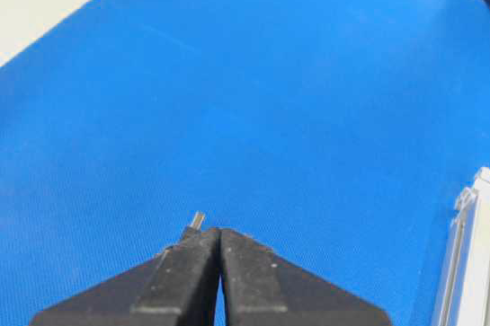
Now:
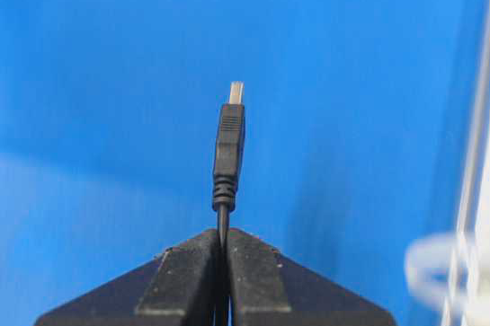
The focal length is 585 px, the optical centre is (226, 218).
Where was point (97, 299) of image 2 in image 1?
on the gripper
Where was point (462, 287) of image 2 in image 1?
out of view
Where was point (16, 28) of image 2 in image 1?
out of view
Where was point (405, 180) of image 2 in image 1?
out of view
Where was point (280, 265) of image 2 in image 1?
on the gripper
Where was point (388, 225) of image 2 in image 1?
out of view
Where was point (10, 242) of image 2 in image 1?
out of view
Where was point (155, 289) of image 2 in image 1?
on the gripper
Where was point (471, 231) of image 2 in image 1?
out of view
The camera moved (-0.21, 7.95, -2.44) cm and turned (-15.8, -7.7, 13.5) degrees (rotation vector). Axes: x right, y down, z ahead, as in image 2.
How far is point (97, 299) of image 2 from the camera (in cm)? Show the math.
Same point in image 1: it moves with the camera, so can't triangulate
Estimated depth ~ 8.8 cm
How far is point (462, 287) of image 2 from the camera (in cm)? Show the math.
Same point in image 1: out of view, so can't triangulate
Estimated depth ~ 18.8 cm
